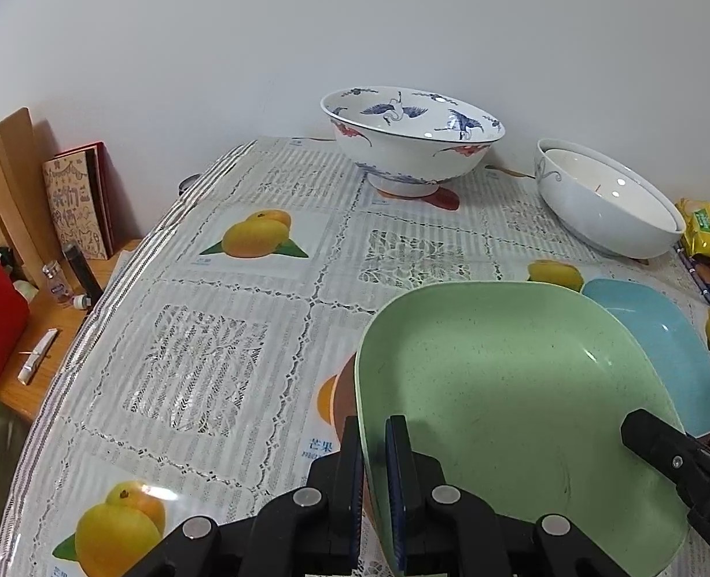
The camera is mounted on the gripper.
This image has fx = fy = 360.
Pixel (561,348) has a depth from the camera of 0.154 m.
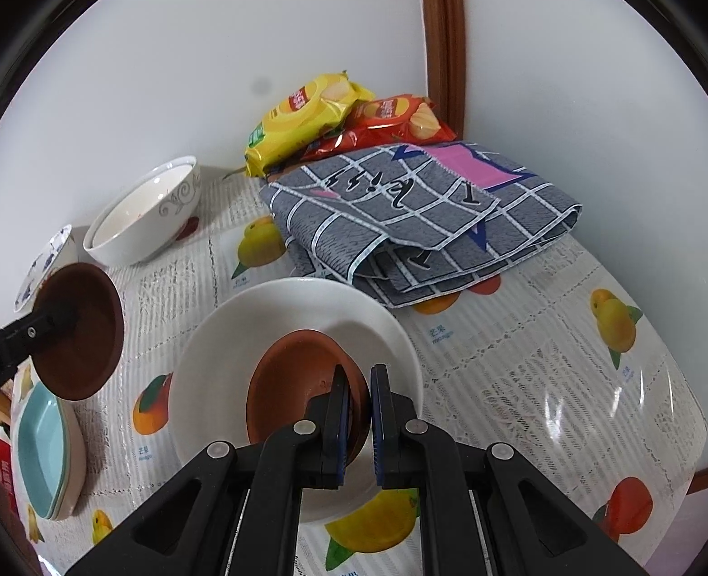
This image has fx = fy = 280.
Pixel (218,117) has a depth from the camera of 0.338 m.
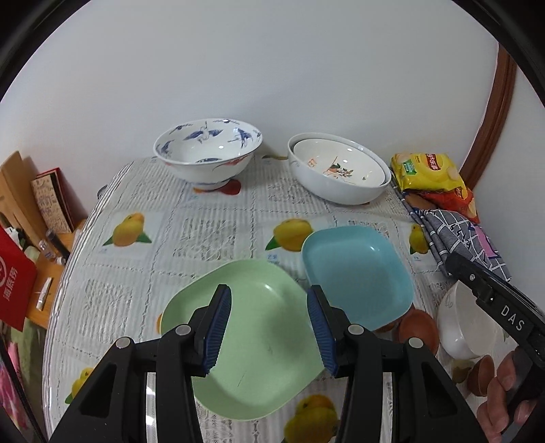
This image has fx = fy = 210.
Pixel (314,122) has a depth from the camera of 0.387 m.
